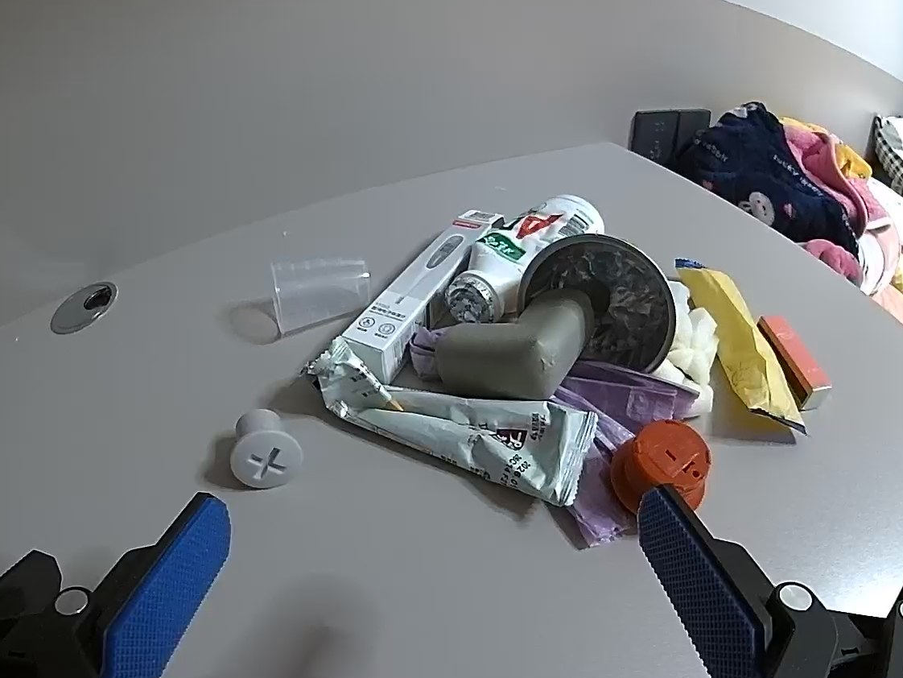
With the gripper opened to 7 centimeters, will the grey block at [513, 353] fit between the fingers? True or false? true
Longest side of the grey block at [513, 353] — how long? It comes to about 78 millimeters.
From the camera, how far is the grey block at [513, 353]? The camera is 217 millimeters from the grey block at [513, 353].
